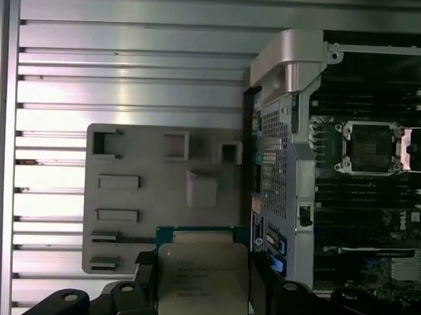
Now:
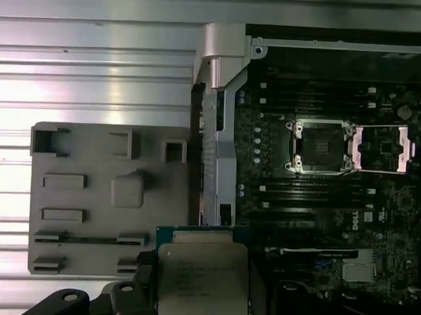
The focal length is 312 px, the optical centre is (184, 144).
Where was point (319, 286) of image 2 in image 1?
[367, 285]
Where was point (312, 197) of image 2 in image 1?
[361, 198]
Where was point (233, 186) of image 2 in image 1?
[312, 188]
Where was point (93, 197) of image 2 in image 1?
[147, 197]
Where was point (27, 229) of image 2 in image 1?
[81, 230]
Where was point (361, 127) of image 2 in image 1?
[410, 129]
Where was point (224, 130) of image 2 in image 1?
[299, 133]
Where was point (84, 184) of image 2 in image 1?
[138, 185]
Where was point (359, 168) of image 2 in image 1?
[408, 169]
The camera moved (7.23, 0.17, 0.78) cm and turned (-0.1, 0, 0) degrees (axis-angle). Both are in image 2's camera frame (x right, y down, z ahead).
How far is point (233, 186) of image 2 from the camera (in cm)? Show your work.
In image 1: (312, 188)
Lens distortion: small
With the camera's turn undone = (312, 188) rotated by (0.1, 0, 0) degrees = (312, 187)
Shift in x = 312 - 233 = 79 px
Pixels from centre = 312 - 184 = 128 px
Depth = (focal length × move right - pixels from centre × move ahead) / shift = (312 × 7.23 - 128 × 0.78) / 79 = (2255.76 - 99.84) / 79 = 2155.92 / 79 = 27.3 cm
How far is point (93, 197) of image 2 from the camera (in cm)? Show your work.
In image 1: (147, 197)
Lens distortion: small
With the camera's turn undone = (147, 197) rotated by (0.1, 0, 0) degrees = (147, 196)
Shift in x = 147 - 93 = 54 px
Pixels from centre = 147 - 184 = -37 px
Depth = (focal length × move right - pixels from centre × move ahead) / shift = (312 × 7.23 - (-37) × 0.78) / 54 = (2255.76 - (-28.86)) / 54 = 2284.62 / 54 = 42.3 cm
